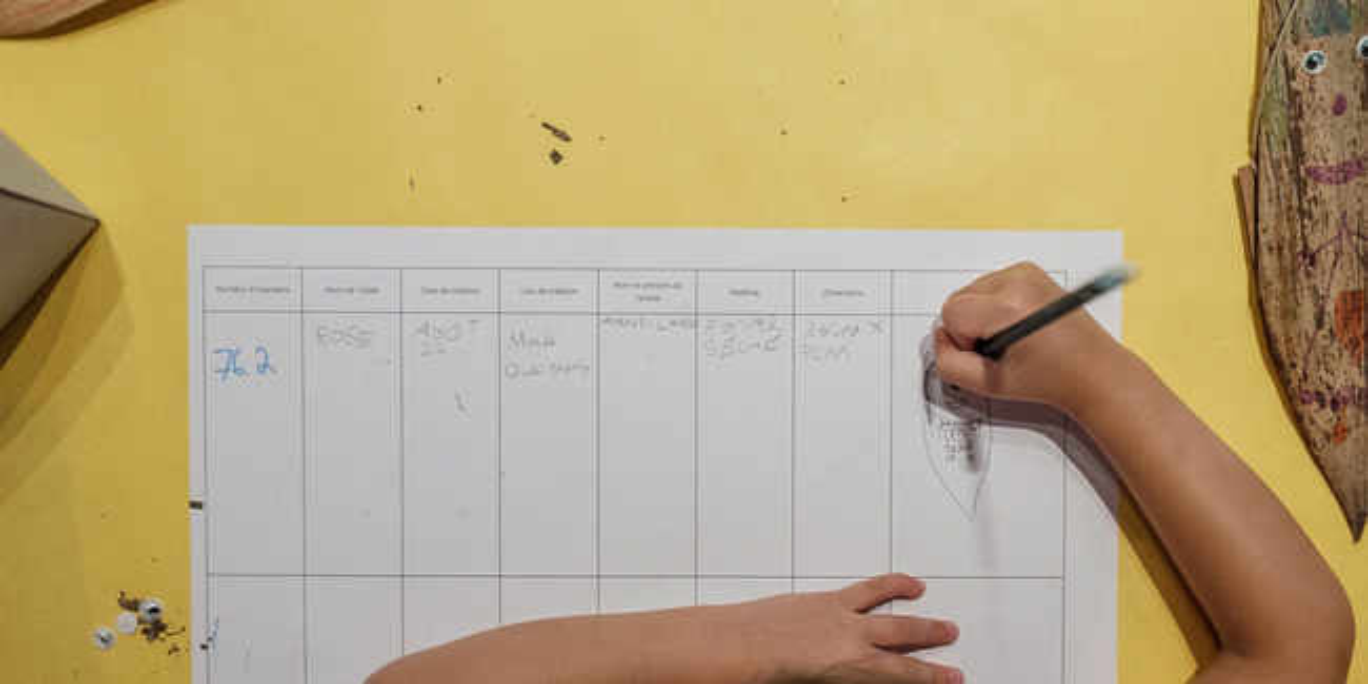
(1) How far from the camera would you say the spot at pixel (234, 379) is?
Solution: 44.1 centimetres.
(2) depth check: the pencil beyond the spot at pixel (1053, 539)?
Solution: No.
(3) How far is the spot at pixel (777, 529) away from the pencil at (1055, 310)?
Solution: 16.5 centimetres.
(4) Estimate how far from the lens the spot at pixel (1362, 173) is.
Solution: 43.1 centimetres.
